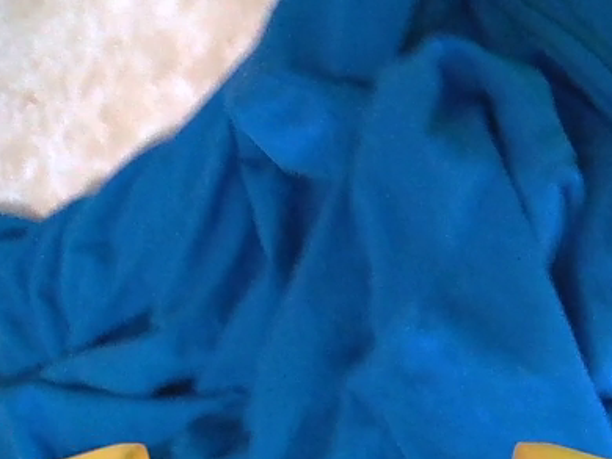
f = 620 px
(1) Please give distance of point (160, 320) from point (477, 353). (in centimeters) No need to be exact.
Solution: ~19 cm
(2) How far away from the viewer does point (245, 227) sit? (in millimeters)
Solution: ~316 mm
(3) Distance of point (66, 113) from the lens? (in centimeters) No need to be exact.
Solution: ~46 cm
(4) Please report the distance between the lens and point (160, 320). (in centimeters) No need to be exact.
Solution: ~33 cm
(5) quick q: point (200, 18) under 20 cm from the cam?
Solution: Nope
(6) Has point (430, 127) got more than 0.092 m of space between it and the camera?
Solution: Yep
